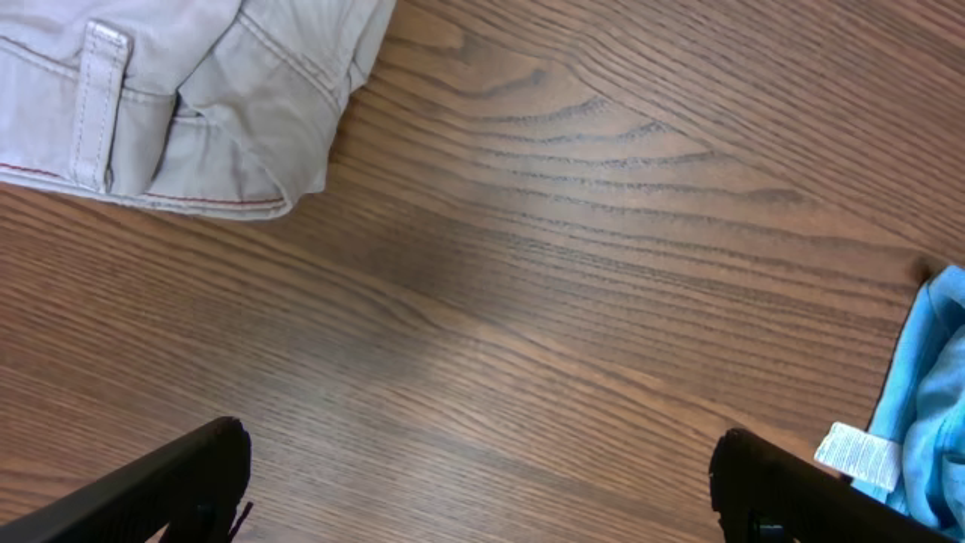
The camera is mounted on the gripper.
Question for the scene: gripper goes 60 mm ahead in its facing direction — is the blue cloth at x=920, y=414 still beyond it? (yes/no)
Yes.

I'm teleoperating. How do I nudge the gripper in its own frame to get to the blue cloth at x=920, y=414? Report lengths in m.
0.245 m right, then 0.118 m down, then 0.139 m forward.

